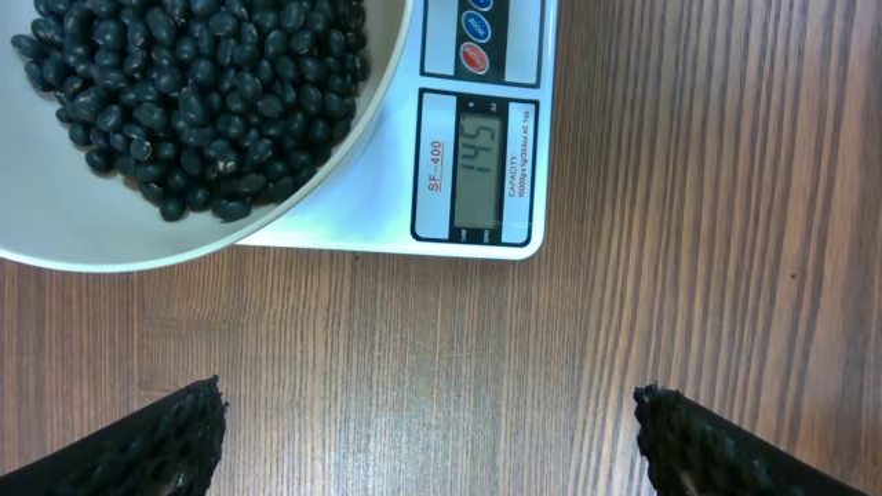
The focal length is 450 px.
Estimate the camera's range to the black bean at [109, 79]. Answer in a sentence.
The depth of the black bean at [109, 79] is 15.9 cm.
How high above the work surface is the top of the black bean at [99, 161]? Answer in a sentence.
The top of the black bean at [99, 161] is 4.6 cm above the work surface.
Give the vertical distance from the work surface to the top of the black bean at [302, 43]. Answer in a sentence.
Measured up from the work surface, the highest point of the black bean at [302, 43] is at 5.5 cm.
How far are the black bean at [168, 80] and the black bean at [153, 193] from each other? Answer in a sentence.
The estimated distance from the black bean at [153, 193] to the black bean at [168, 80] is 4.2 cm.
